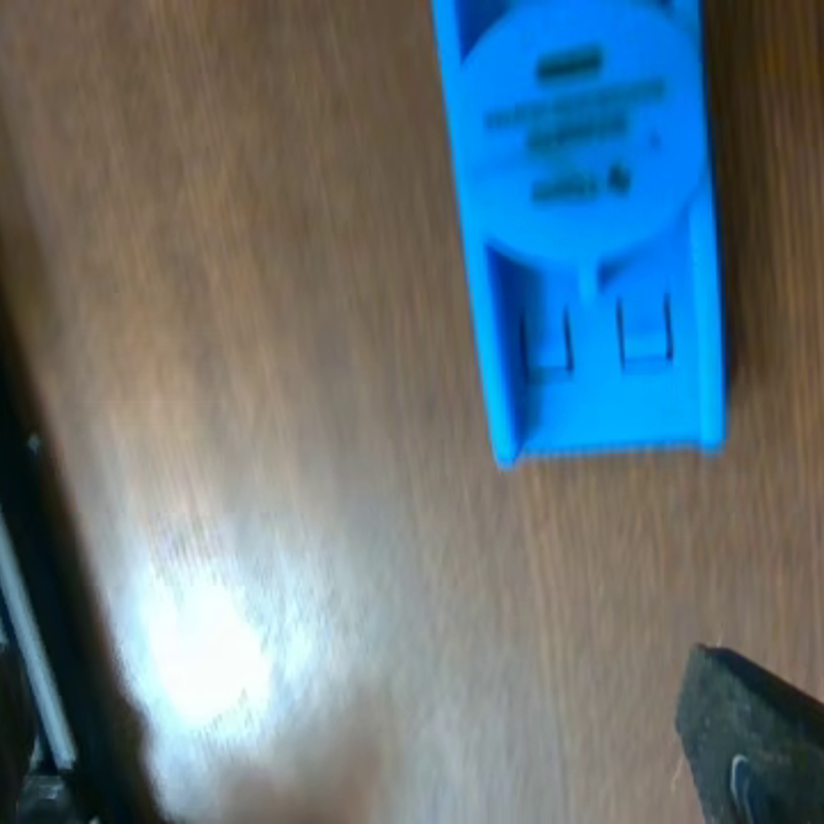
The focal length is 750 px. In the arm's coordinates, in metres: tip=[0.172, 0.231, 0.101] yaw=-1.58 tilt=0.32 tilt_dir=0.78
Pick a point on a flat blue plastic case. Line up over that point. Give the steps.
Flat blue plastic case: pixel (587, 218)
Where the gripper would land: (460, 455)
Gap right in the picture ≈ 0.028 m
Gap up in the picture ≈ 0.061 m
Picture right, in the arm's axes = (cos(yaw), sin(yaw)) = (cos(-1.58), sin(-1.58)) = (-0.009, -1.000)
Picture up, in the arm's axes = (-sin(yaw), cos(yaw)) = (1.000, -0.009)
Move = gap right × picture right + gap up × picture up = 0.028 × (-0.009, -1.000) + 0.061 × (1.000, -0.009) = (0.061, -0.029) m
Target = tip + move = (0.172, 0.231) + (0.061, -0.029) = (0.233, 0.202) m
Distance to move = √(0.061² + (-0.029)²) = 0.068 m
Already lined up (within 0.02 m)? 0.068 ≥ 0.02, so no
